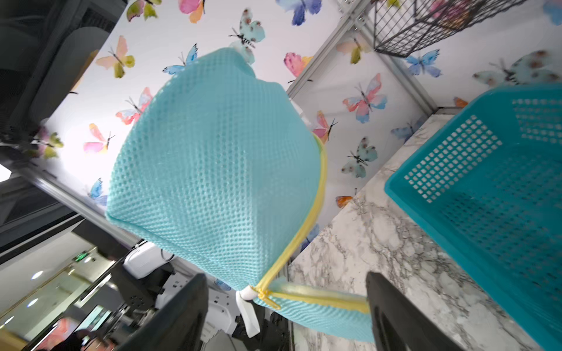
Input: does point x=68, y=149 sit further than 200cm away from the lens
Output: no
Input: Point x=447, y=320: less than 15cm from camera?
Output: no
Input: Which is the closer of the two, point x=320, y=128 or point x=401, y=183?
Output: point x=401, y=183
Input: Distance of point x=385, y=248 from camera < 21cm?
Output: no
Input: Point x=320, y=128 is how far from point x=385, y=248 (cm)? Number only.
Output: 41.2
